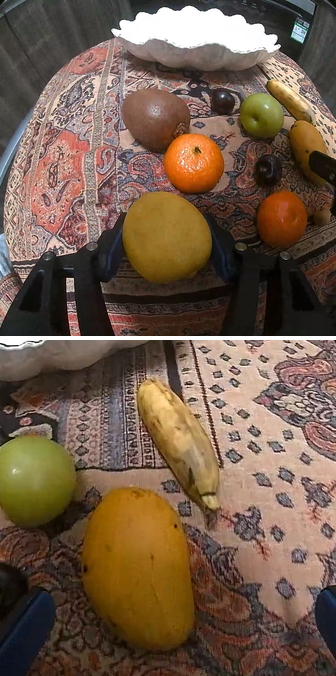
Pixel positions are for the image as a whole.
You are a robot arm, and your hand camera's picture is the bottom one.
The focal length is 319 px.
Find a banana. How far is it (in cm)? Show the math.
Position in the image: (180, 443)
Edges: (162, 458), (205, 431)
Span in the image = √((205 - 162)² + (458 - 431)²) = 51 px
True span ≈ 2.8 cm
Distance from the camera = focal length · true span / span in the image = 319 · 2.8 / 51 = 17.5 cm
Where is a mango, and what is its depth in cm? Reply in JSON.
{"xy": [139, 567], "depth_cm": 12.6}
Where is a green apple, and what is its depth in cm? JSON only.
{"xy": [31, 481], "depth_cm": 13.9}
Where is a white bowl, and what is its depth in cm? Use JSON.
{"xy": [15, 359], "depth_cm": 16.4}
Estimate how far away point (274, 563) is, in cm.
16.0
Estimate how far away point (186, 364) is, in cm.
23.2
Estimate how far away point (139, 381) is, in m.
0.222
